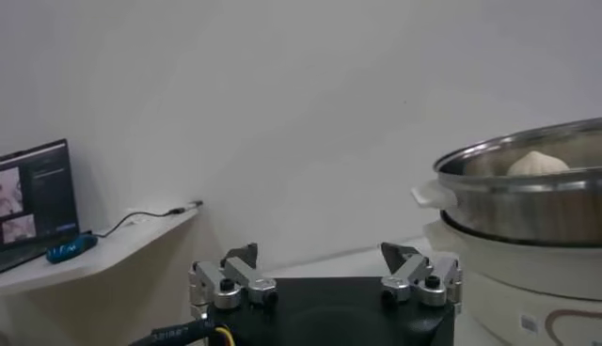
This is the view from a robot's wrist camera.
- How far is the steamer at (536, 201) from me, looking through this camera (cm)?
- 28.5 cm.
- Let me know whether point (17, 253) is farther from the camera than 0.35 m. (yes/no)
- Yes.
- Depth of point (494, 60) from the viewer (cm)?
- 67.5 cm.
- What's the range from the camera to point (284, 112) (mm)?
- 736 mm.
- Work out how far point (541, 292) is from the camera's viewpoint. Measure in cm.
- 30.6 cm.
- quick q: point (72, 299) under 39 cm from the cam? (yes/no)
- No.
